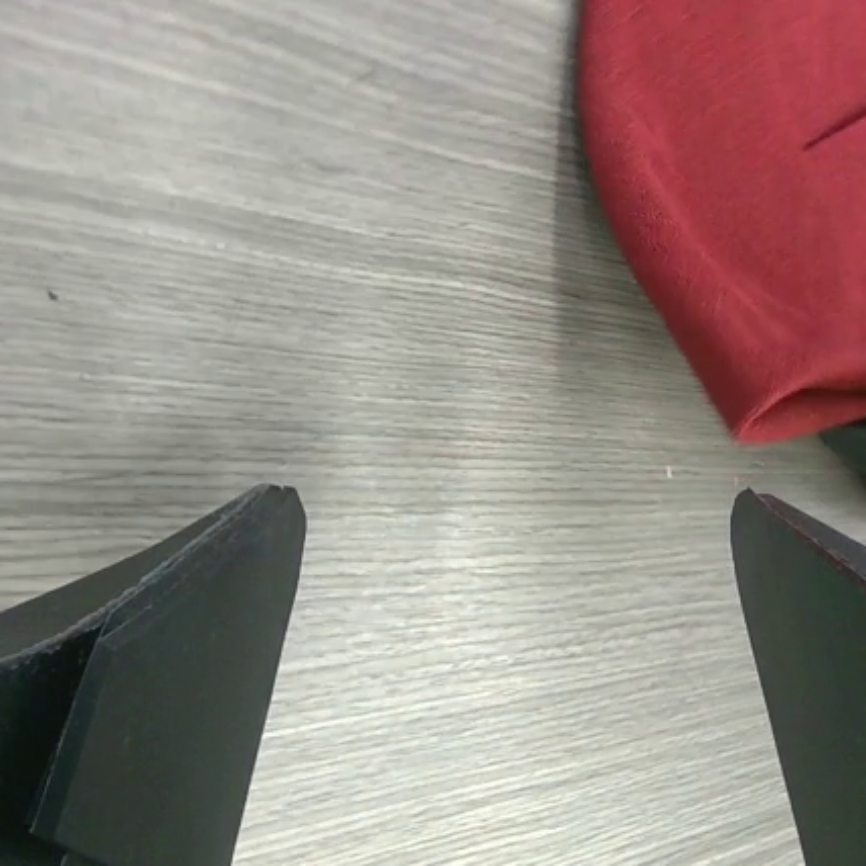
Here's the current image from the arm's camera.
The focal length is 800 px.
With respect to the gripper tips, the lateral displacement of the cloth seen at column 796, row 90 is 10.4cm right.
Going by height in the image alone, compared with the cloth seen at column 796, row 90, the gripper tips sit lower.
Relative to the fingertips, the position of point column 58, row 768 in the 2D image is lower.
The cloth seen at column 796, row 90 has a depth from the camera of 29.8cm.
